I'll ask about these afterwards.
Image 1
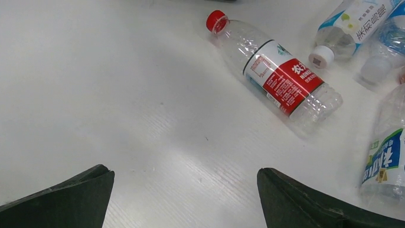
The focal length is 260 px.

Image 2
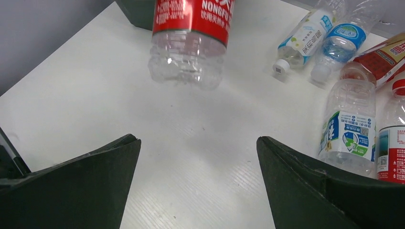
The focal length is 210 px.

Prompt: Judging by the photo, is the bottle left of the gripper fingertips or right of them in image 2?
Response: right

